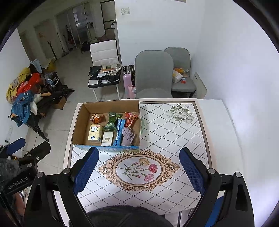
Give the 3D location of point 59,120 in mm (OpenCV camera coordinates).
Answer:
(-1367, 37, 1487)

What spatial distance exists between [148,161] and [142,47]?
4.259 feet

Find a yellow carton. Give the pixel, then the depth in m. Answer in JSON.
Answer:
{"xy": [94, 133], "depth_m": 0.530}

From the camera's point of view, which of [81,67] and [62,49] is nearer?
[81,67]

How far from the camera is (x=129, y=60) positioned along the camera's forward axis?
1320 millimetres

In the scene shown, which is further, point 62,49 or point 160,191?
point 62,49

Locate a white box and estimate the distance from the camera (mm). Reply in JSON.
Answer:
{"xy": [107, 138], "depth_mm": 555}

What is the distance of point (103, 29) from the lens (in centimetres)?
267.9

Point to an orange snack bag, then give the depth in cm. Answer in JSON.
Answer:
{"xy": [97, 118], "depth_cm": 57.0}

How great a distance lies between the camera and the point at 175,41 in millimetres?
1041

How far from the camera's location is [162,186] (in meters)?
0.436

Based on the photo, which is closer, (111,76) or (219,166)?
(219,166)

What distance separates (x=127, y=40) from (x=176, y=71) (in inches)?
28.91

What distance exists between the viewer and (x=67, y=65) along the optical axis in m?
2.516

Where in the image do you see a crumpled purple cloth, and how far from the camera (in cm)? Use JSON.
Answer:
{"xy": [128, 136], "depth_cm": 50.9}

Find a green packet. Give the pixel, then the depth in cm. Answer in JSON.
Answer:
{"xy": [112, 121], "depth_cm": 56.8}

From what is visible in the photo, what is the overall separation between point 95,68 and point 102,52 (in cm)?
25.9

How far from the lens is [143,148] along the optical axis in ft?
1.776

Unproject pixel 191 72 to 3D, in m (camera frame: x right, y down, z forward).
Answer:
(0.748, -0.649, 1.295)

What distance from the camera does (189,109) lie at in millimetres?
658

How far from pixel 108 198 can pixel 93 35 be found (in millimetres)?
4620

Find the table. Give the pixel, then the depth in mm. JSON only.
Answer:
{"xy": [174, 131], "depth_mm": 585}

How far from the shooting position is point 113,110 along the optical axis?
63.3cm
